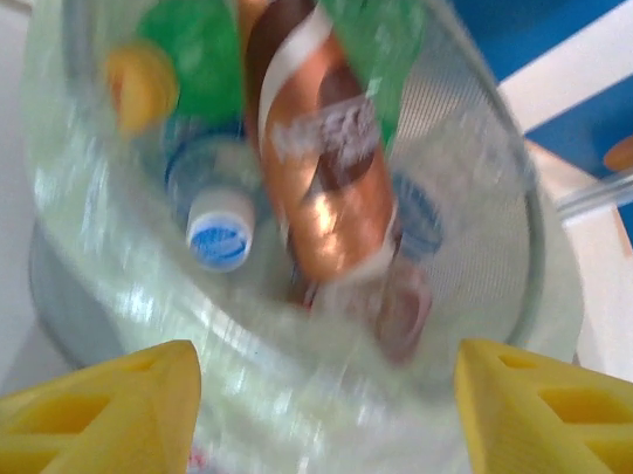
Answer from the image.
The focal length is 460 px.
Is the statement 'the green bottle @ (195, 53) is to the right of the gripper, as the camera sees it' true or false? False.
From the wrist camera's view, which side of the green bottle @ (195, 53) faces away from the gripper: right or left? Left.
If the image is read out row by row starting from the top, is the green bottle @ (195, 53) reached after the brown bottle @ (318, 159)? No.
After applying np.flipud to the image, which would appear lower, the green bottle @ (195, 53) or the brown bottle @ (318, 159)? The green bottle.
